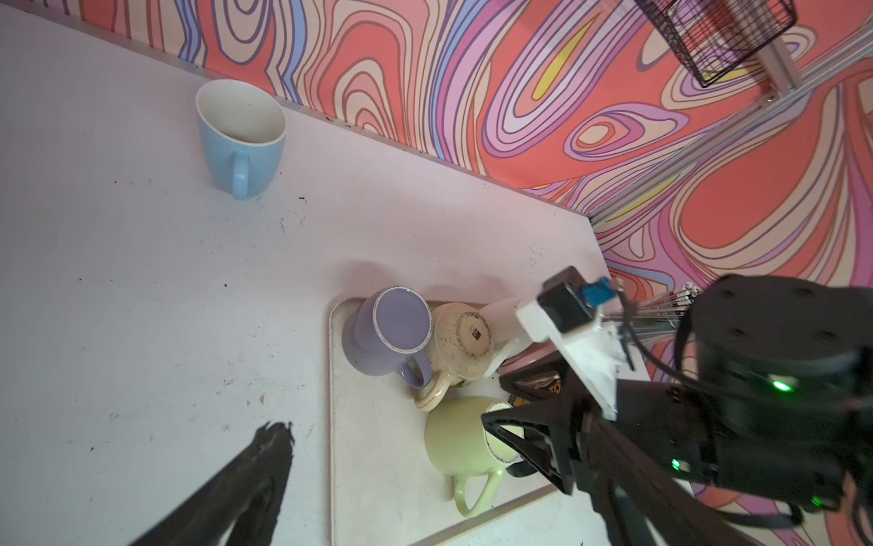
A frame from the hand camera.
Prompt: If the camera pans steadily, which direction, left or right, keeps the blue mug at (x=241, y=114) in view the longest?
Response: Left

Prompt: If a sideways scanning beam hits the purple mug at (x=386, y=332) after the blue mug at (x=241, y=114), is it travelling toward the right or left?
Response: Right

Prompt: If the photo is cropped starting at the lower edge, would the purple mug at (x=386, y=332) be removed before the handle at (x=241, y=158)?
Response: Yes

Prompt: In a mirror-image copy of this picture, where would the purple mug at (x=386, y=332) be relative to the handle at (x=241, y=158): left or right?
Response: Left

